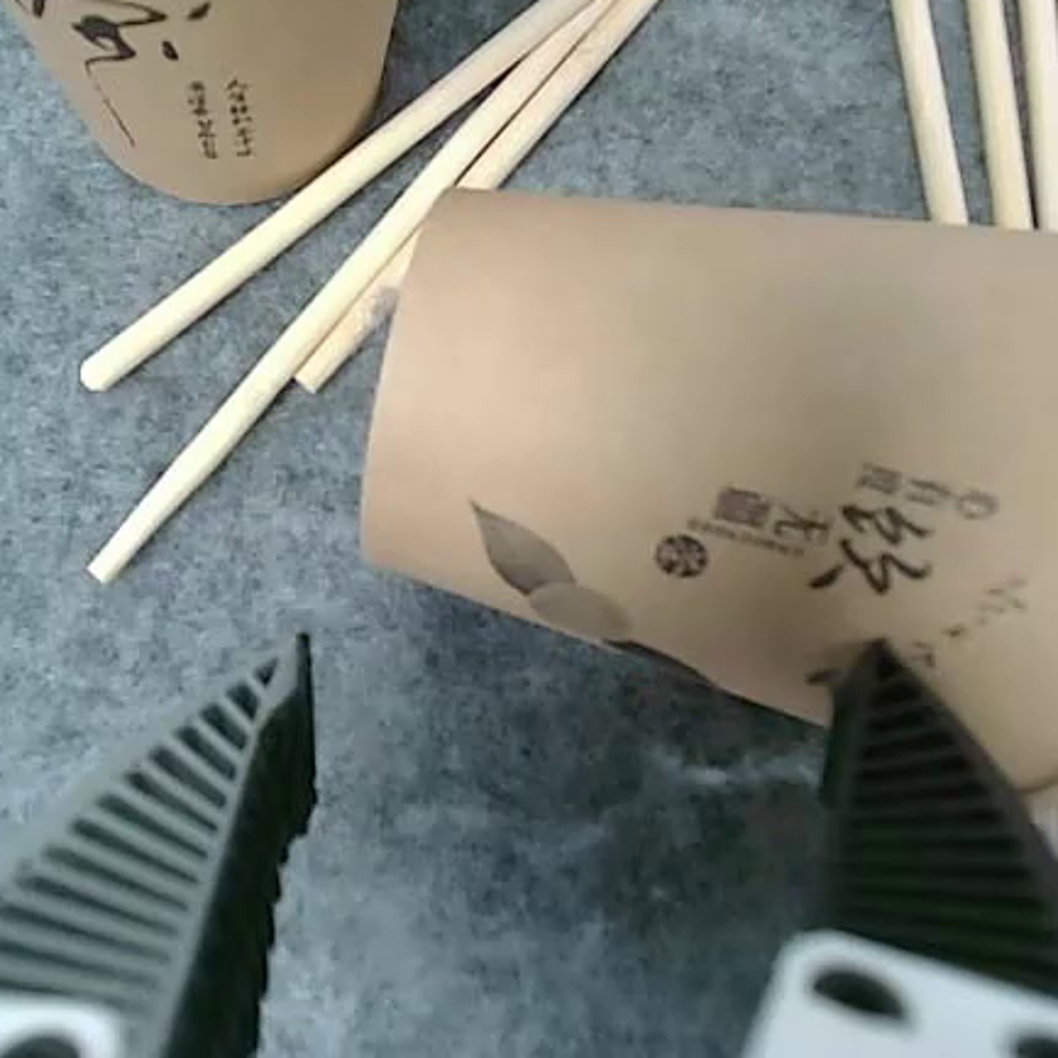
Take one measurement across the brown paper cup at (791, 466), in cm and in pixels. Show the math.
Real size ≈ 5.3 cm
Opposite edges: (781, 708), (802, 217)
Size in the image = sqrt((802 - 781)^2 + (708 - 217)^2) = 491 px
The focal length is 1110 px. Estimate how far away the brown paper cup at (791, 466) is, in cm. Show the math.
Depth = focal length * real size / size in the image = 1110 * 5.3 / 491 = 12.0 cm
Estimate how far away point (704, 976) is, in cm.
15.4
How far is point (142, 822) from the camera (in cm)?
9.1
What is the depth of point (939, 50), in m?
0.193
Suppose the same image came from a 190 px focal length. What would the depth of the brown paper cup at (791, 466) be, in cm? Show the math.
Depth = focal length * real size / size in the image = 190 * 5.3 / 491 = 2.1 cm
